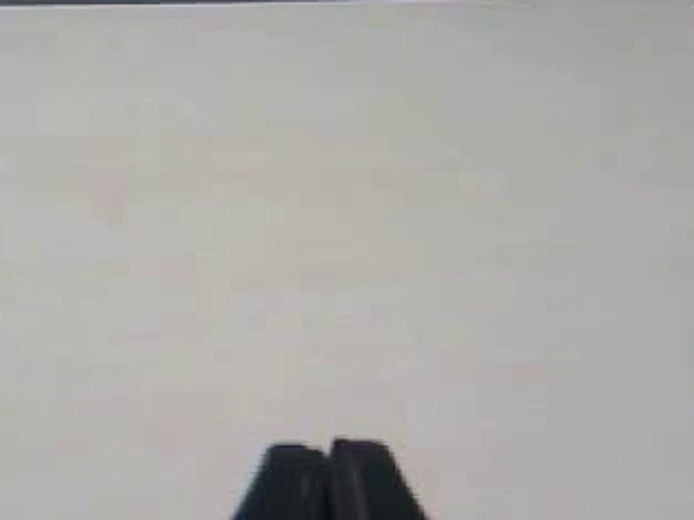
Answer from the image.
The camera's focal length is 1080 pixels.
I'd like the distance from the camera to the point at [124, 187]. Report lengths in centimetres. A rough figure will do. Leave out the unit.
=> 49
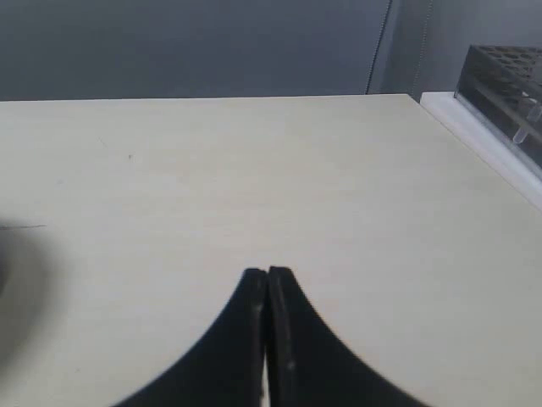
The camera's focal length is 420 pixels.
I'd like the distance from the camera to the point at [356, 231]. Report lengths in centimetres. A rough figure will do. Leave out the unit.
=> 41
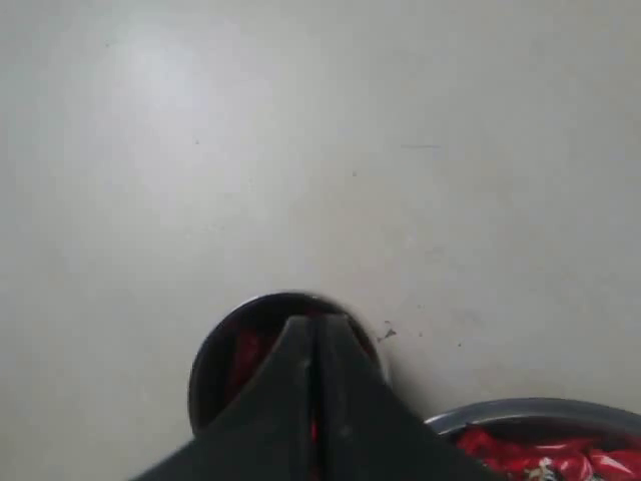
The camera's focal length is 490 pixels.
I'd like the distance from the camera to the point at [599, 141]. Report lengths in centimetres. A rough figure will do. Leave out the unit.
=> 26
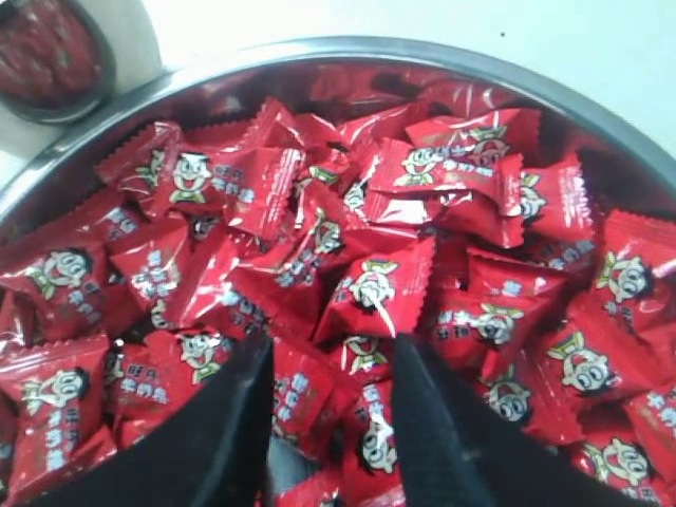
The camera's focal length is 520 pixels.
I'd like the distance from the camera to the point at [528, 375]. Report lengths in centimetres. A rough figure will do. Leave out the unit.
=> 14
